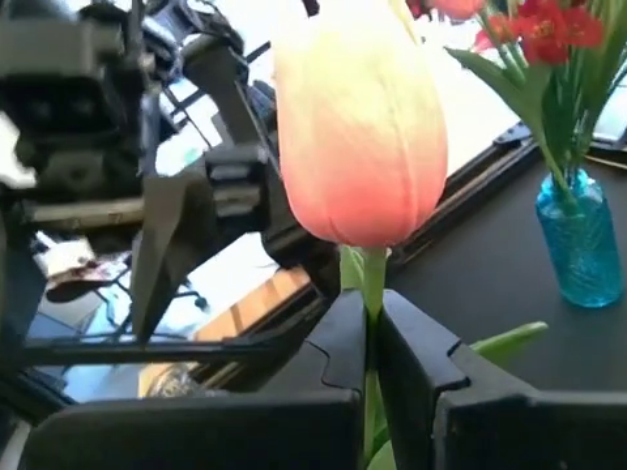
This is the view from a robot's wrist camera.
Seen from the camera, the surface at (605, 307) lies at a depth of 0.376 metres.
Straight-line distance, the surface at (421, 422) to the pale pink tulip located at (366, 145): 0.050 metres.
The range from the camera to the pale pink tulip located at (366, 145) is 0.081 metres.
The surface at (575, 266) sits 0.361 metres from the camera.
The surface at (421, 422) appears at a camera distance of 0.068 metres.
